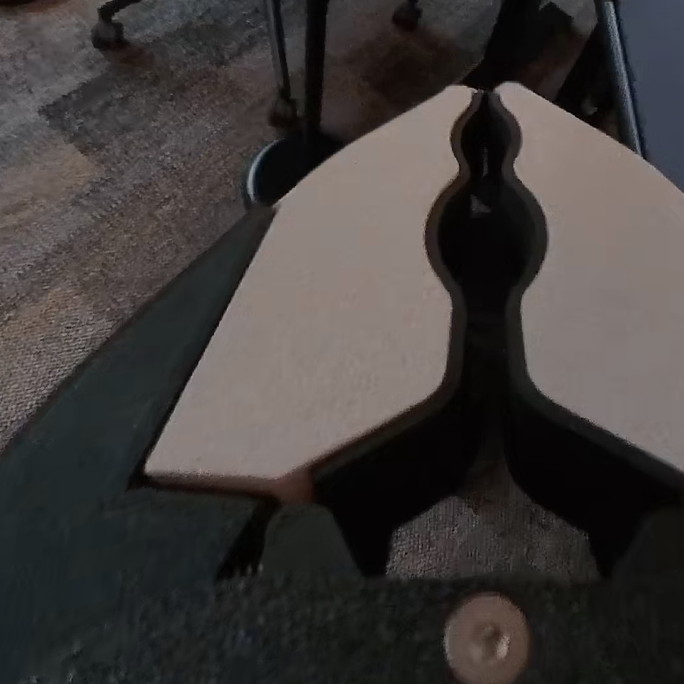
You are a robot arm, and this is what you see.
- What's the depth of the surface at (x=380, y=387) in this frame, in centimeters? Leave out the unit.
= 7.6
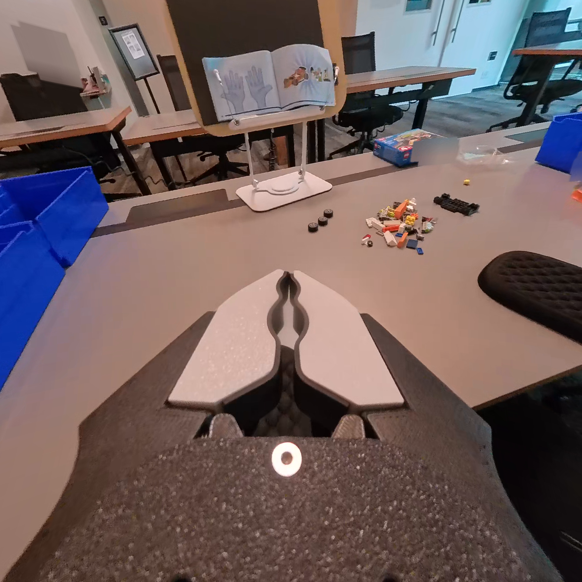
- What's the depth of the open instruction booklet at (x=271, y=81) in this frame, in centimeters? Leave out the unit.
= 49.4
